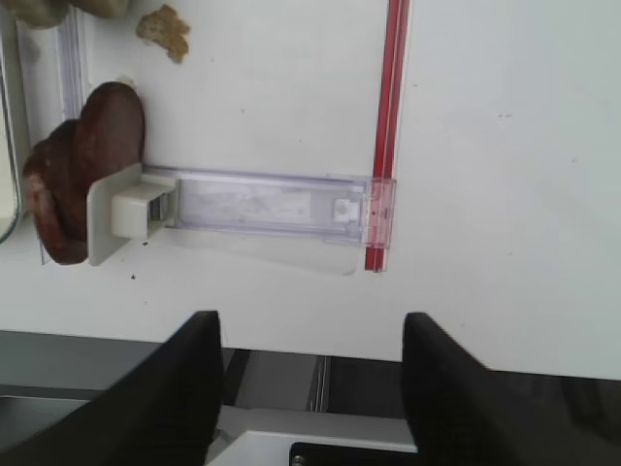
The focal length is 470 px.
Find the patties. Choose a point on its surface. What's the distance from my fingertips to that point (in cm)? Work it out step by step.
Where the fingertips would meet: at (312, 349), depth ≈ 11.9 cm
Patties: at (82, 174), depth ≈ 20.3 cm
Forward = object depth − fingertip depth = 20.3 − 11.9 = 8.4 cm
Right of the fingertips ≈ -9.8 cm
Down from the fingertips ≈ -5.2 cm
Distance = √(forward² + right² + down²) = √(8.4² + (-9.8)² + (-5.2)²) = 13.9 cm
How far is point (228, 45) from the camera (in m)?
0.237
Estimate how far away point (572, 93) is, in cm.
23.5
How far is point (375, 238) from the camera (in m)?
0.260
